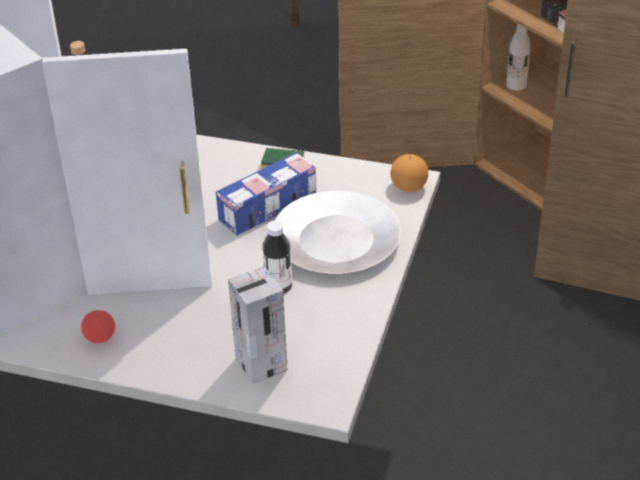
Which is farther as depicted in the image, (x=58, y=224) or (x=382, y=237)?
(x=382, y=237)

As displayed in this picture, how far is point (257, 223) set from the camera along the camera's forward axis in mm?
2521

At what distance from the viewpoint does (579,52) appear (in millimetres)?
2891

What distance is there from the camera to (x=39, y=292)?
7.530ft

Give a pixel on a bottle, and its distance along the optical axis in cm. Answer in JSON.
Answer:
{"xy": [278, 255], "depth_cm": 229.8}

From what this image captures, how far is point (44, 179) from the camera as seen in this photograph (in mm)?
2167

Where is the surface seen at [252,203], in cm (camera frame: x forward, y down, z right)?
(248.0, -7.5, -13.8)

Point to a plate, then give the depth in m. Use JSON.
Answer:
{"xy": [339, 231], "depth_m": 2.499}

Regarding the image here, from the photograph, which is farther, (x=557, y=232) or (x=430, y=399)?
(x=557, y=232)

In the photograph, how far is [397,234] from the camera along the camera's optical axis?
2.459m

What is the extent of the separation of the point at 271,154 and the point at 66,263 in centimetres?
56.3

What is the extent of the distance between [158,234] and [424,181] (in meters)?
0.608

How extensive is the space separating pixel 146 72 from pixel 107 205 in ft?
0.977

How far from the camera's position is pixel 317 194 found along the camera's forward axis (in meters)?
2.564

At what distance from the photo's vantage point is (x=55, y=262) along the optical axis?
2.283m

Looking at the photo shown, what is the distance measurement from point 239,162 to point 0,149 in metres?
0.723

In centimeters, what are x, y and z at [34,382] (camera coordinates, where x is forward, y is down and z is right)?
(311.2, 36.5, -73.2)

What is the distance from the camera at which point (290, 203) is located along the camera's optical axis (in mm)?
2541

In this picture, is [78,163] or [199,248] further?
[199,248]
